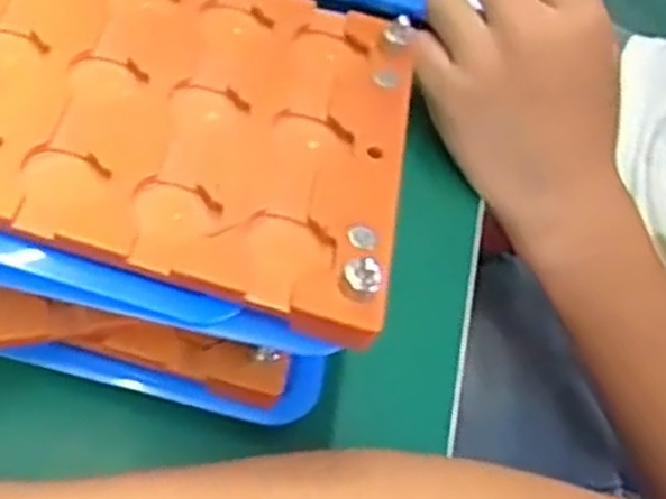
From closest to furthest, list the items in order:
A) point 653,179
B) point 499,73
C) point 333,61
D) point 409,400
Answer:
point 333,61, point 499,73, point 409,400, point 653,179

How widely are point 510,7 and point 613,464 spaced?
0.903ft

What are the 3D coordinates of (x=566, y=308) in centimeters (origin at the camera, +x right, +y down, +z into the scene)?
(10.7, 2.7, 45.1)

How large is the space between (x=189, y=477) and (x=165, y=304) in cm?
6.5

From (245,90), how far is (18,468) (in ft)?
0.62

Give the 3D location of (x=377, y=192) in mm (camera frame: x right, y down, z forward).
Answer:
(14, -21, 313)

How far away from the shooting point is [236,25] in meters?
0.35

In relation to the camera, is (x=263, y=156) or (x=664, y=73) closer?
(x=263, y=156)

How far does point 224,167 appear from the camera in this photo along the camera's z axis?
0.979ft

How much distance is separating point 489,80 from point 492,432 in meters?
0.21

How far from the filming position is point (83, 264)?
0.27 meters

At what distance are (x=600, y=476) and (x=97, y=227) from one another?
37.7 centimetres

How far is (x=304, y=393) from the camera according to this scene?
0.34 m

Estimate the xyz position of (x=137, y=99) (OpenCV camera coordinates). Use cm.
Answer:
(-7.3, -5.7, 30.6)

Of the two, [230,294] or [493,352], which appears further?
[493,352]

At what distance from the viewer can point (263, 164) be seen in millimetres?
306

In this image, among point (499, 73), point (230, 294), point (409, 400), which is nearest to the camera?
point (230, 294)

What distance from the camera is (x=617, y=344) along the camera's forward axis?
0.45 metres

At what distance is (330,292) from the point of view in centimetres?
28.3

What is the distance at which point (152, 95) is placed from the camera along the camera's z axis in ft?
1.01

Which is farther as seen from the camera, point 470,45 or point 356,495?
point 470,45

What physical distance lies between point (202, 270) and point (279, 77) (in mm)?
98

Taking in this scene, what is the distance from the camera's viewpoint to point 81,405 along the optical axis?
348 mm
